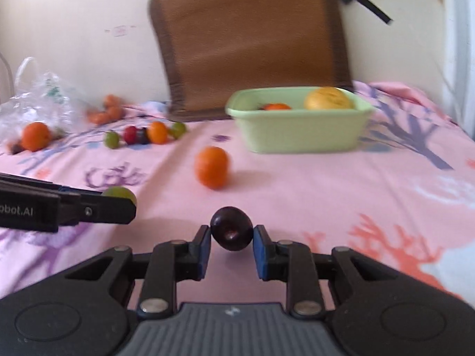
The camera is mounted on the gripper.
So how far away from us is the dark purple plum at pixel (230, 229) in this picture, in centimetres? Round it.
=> 14 centimetres.
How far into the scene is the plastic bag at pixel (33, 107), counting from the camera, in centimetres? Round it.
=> 50 centimetres.
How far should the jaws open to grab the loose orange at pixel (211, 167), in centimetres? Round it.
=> 3 centimetres.
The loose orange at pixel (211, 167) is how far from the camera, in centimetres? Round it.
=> 23 centimetres.
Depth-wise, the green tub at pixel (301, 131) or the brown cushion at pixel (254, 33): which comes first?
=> The green tub.
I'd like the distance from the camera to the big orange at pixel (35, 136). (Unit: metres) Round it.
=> 0.43 metres.
